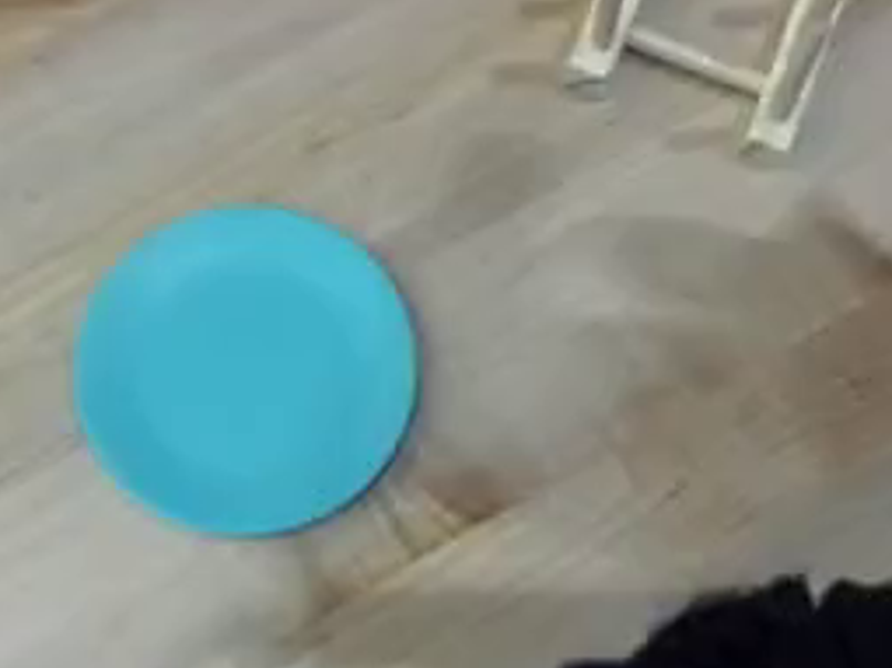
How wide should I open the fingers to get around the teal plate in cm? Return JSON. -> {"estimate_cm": 11.7}
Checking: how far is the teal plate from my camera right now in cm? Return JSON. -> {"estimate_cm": 43.5}
